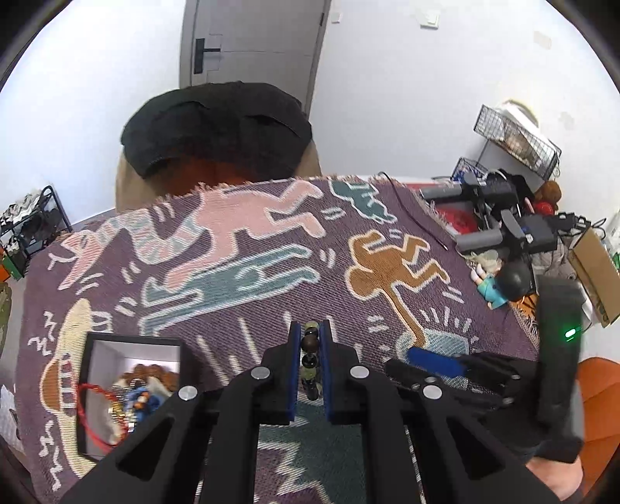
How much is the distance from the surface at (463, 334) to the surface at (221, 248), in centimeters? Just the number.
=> 34.7
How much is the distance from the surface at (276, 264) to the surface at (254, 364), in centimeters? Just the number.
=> 12.9
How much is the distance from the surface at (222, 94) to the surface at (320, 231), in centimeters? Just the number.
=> 43.4
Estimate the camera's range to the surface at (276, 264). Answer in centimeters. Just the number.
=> 29.5
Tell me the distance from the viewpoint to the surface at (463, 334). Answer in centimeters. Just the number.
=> 26.5
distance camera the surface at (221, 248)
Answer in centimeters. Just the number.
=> 29.9
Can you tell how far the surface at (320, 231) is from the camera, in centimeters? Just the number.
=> 35.3
